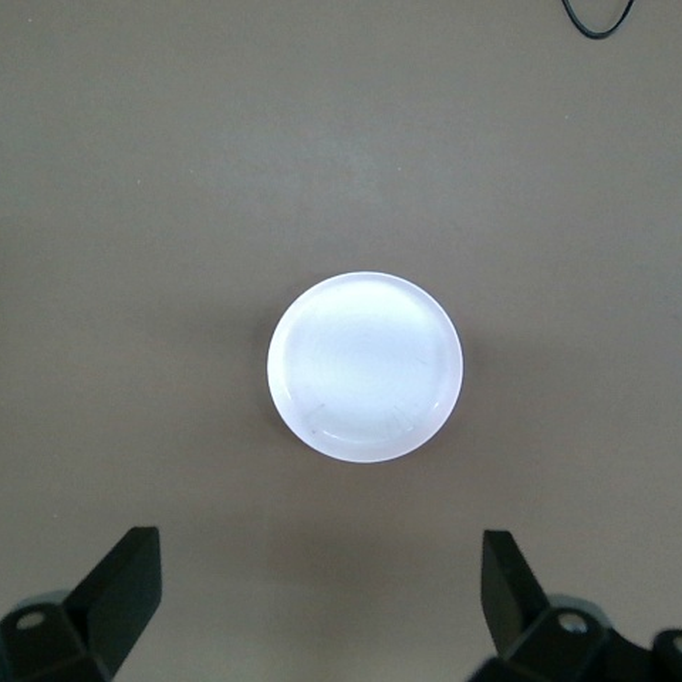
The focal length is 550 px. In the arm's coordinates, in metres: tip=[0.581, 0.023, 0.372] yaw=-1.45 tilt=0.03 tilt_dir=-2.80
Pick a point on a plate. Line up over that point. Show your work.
Plate: at (364, 354)
Where the gripper would land: (345, 349)
Gap right in the image ≈ 0.019 m
Gap up in the image ≈ -0.005 m
Image right, in the arm's axes = (cos(yaw), sin(yaw)) = (cos(-1.45), sin(-1.45)) = (0.121, -0.993)
Image up, in the arm's axes = (-sin(yaw), cos(yaw)) = (0.993, 0.121)
Move = gap right × image right + gap up × image up = 0.019 × (0.121, -0.993) + (-0.005) × (0.993, 0.121) = (-0.003, -0.019) m
New position = tip + move = (0.581, 0.023) + (-0.003, -0.019) = (0.578, 0.004) m
Distance to move = √((-0.003)² + (-0.019)²) = 0.019 m
Lined up before the move (within 0.02 m)? 0.019 < 0.02, so yes
